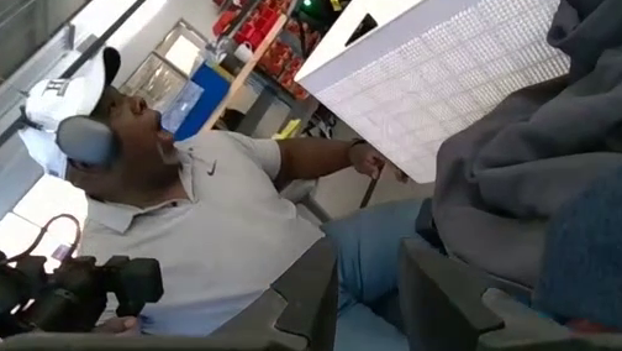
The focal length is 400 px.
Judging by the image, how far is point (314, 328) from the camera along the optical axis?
0.06 meters

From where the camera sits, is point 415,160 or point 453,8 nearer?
point 453,8

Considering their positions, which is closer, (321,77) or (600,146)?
(600,146)

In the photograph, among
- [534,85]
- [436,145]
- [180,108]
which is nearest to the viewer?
[534,85]

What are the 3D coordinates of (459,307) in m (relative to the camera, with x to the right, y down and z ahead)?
(0.025, 0.022, 0.065)

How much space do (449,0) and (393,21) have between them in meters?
0.05

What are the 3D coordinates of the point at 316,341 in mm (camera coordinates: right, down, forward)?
(1, 28, 67)

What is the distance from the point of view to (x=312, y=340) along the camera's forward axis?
0.06 m

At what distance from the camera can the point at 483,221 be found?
291 millimetres

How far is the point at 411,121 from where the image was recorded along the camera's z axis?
0.42m

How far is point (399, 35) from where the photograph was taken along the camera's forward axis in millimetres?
342

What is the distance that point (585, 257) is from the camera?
0.426 ft

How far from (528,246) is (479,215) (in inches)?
2.02

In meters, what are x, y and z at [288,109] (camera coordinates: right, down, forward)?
(-0.184, -0.539, 3.305)

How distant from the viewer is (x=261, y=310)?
0.215ft

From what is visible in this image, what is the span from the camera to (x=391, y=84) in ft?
1.27

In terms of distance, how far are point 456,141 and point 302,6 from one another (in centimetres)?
56.6

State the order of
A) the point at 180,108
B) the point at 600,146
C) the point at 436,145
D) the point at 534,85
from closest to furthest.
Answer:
the point at 600,146 → the point at 534,85 → the point at 436,145 → the point at 180,108

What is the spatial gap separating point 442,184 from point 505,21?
0.13 metres

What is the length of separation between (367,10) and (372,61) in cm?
21.5

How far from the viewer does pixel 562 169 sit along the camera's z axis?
9.44 inches

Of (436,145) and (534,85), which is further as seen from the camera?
(436,145)

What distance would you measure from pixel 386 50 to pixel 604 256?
0.891ft
